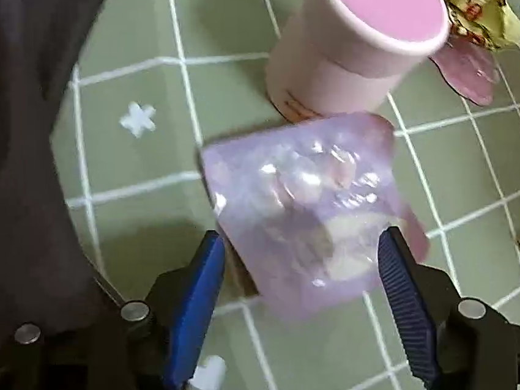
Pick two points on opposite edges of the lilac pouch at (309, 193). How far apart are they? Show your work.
Actual size: about 7.3 cm
Opposite edges: (289, 124), (341, 302)
Size in the image = sqrt((341 - 289)^2 + (302 - 124)^2) = 185 px
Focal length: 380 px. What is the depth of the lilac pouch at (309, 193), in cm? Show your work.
Depth = focal length * actual size / size in the image = 380 * 7.3 / 185 = 15.0 cm
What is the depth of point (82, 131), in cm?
13.1
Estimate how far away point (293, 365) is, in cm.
12.6
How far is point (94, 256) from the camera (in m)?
0.118
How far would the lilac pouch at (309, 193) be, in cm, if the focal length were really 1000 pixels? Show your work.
Depth = focal length * actual size / size in the image = 1000 * 7.3 / 185 = 39.5 cm
